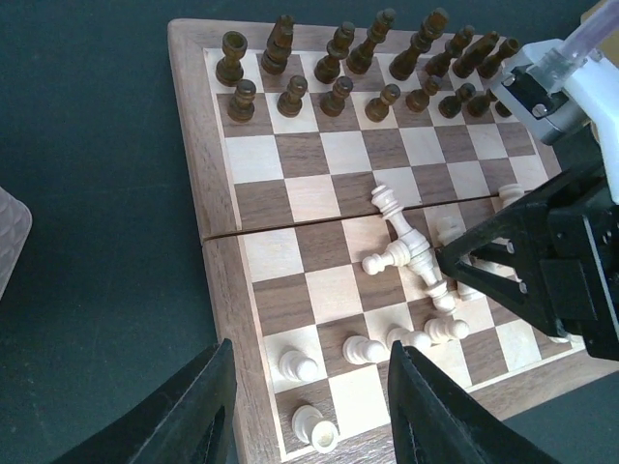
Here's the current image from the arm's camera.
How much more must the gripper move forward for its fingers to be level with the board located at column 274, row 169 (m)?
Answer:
About 0.151 m.
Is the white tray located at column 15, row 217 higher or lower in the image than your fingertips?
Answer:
Higher.
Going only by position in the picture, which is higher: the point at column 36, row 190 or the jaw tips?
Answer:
The point at column 36, row 190.
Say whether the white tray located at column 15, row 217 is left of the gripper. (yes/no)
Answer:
Yes.
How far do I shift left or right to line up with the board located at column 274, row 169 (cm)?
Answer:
Left: 2.5 cm.
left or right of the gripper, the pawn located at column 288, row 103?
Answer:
Left.
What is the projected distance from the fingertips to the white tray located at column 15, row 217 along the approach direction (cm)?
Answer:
About 9.7 cm.
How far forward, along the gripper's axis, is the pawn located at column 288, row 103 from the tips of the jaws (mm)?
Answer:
About 174 mm.
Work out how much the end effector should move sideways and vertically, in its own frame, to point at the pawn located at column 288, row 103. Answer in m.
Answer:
Left: 0.017 m, then up: 0.043 m.
